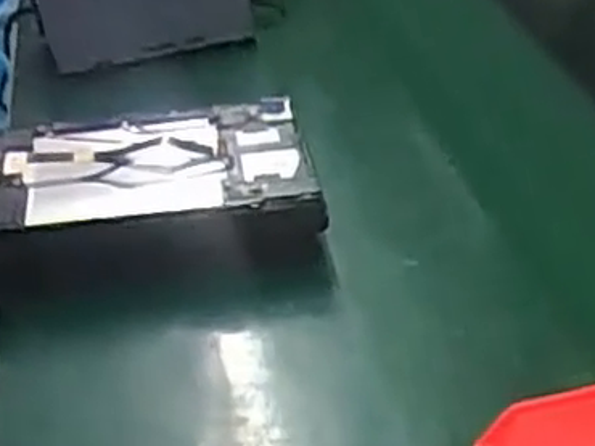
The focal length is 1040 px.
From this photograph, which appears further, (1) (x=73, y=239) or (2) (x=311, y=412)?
(1) (x=73, y=239)

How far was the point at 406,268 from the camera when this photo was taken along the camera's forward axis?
28.77 inches

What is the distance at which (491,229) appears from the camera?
0.777 meters

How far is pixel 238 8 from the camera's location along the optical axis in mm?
1039

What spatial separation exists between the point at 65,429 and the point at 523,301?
301 mm

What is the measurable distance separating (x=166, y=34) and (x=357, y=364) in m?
0.513

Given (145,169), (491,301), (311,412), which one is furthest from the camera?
(145,169)

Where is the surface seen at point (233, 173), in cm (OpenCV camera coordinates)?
(-4.5, -3.5, 74.1)

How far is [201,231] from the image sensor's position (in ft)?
2.356

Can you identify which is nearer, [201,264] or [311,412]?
[311,412]

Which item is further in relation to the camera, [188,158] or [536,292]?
[188,158]

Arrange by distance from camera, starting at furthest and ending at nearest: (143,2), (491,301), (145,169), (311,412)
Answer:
(143,2) → (145,169) → (491,301) → (311,412)

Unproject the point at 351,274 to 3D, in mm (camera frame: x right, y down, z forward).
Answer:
(37, 36, 723)

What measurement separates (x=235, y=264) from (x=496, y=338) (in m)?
0.184

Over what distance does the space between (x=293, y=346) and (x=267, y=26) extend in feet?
1.858

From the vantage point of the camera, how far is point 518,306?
67.4 cm

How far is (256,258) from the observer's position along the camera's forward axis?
2.358ft

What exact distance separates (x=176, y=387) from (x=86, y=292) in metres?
0.106

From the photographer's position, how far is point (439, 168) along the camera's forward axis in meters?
0.861

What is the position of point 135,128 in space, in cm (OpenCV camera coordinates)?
(-12.3, -7.2, 80.2)

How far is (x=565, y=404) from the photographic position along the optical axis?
510 mm

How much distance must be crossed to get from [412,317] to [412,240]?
9.0 centimetres

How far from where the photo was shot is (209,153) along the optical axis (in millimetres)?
757
